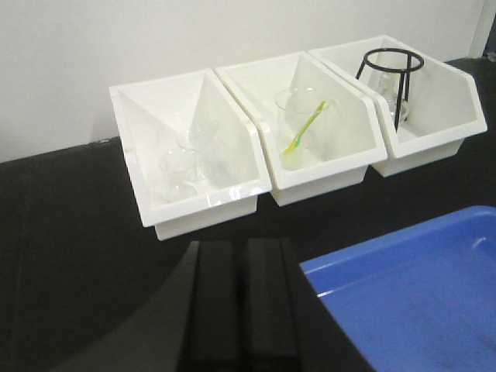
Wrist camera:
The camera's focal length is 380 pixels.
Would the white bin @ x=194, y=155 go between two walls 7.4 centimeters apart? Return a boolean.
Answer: False
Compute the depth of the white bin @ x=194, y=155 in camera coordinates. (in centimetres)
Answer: 56.7
